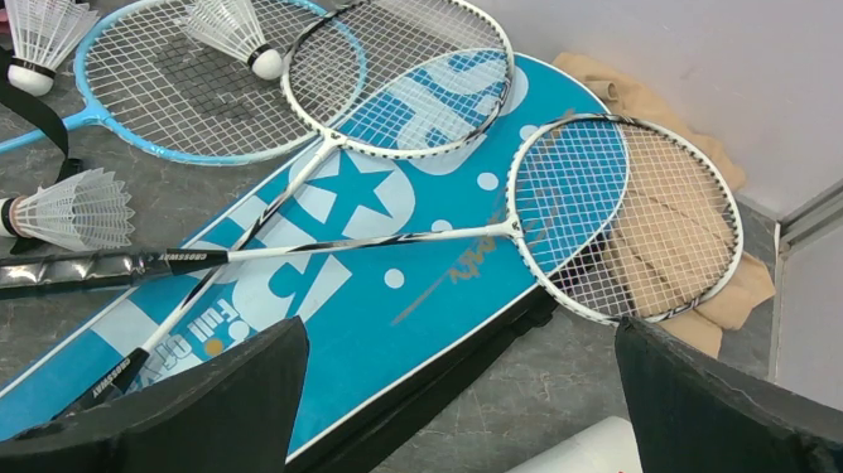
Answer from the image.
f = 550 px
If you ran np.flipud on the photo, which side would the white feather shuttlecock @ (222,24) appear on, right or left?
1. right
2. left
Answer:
2. left
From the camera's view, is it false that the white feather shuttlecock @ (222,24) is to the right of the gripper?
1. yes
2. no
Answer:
1. yes
